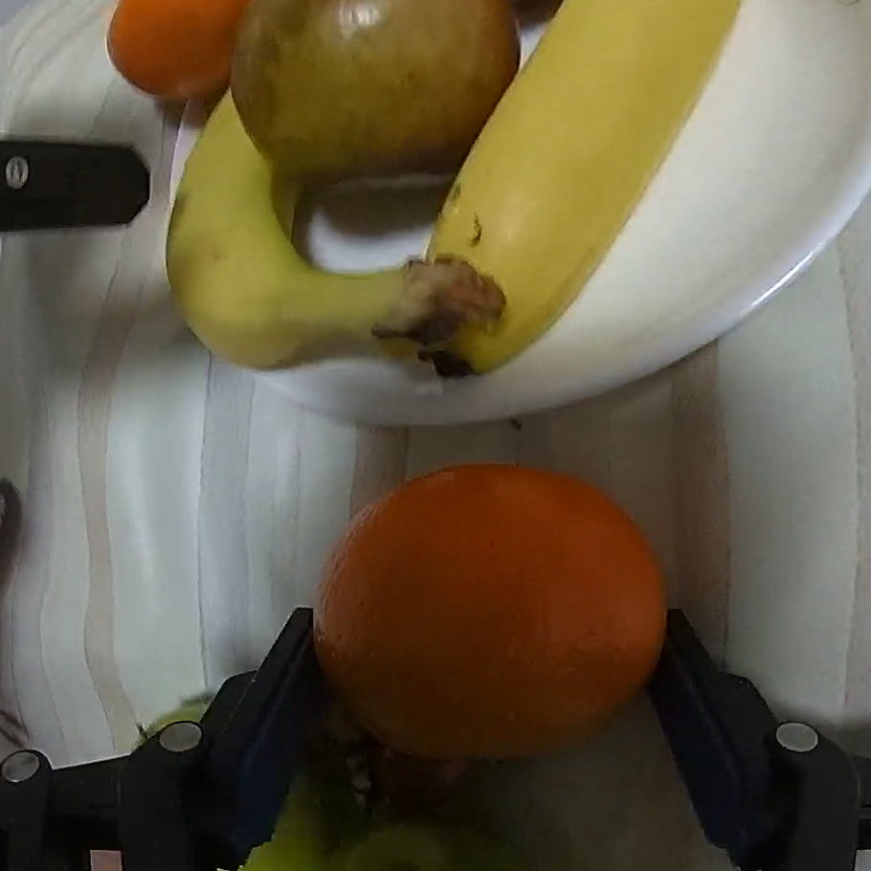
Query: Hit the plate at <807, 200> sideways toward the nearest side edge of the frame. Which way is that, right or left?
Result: Right.
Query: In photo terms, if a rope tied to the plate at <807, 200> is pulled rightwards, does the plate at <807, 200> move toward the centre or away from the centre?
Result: Away from the centre.
